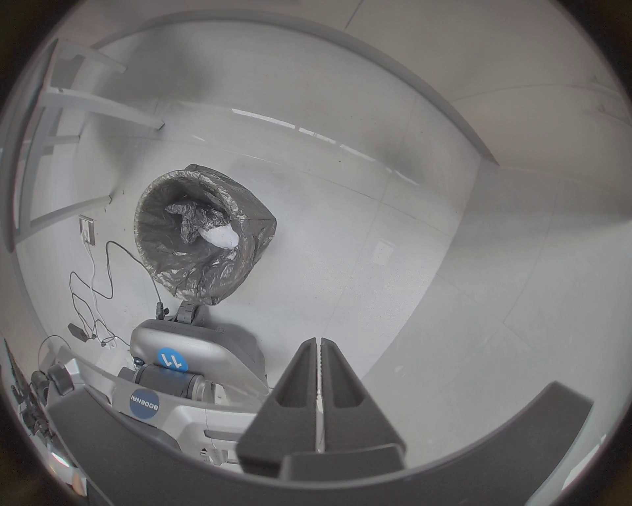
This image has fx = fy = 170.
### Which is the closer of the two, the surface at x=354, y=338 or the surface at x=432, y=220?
surface at x=432, y=220

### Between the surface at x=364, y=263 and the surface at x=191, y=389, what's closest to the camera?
surface at x=191, y=389

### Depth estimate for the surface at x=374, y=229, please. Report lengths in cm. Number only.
59.0

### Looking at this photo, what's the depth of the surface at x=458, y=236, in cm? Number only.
66.4

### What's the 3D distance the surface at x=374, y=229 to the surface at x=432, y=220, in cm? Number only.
29.0

